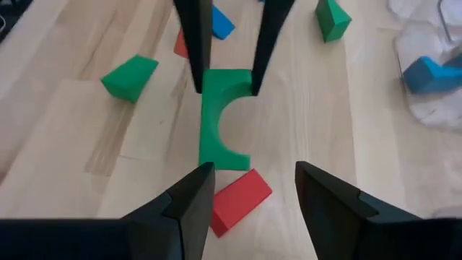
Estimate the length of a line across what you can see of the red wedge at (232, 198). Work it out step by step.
True size ≈ 2.9 cm
Edges: (224, 187), (246, 215)
Size in pixels = √((246 − 224)² + (215 − 187)²) = 36 px
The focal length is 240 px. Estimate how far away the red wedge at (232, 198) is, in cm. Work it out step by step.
Distance from the camera = focal length × true size / size in pixels = 240 × 2.9 / 36 = 19.3 cm
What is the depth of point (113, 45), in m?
0.282
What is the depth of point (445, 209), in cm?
21.6
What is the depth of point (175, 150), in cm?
22.9
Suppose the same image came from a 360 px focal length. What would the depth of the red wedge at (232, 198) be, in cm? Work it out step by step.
Distance from the camera = focal length × true size / size in pixels = 360 × 2.9 / 36 = 29.0 cm
